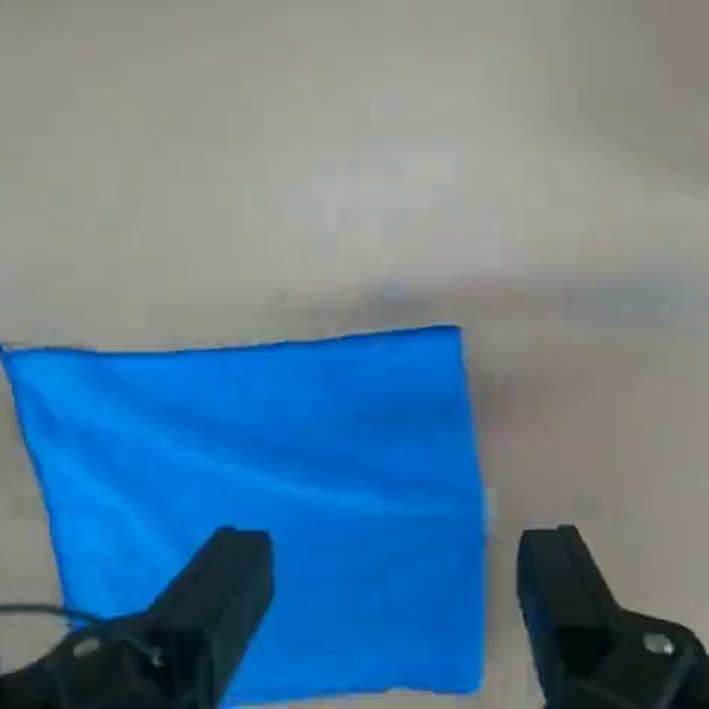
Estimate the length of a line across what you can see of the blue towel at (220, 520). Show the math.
True span ≈ 38.5 cm
Edges: (52, 528), (483, 508)
Span in the image = sqrt((483 - 52)^2 + (528 - 508)^2) = 431 px
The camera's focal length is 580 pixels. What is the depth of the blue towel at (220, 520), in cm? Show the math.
Distance from the camera = focal length * true span / span in the image = 580 * 38.5 / 431 = 51.8 cm
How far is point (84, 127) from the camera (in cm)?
45.0
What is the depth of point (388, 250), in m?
0.479
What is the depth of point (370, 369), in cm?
49.1
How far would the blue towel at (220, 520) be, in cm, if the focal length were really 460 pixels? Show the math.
Distance from the camera = focal length * true span / span in the image = 460 * 38.5 / 431 = 41.1 cm
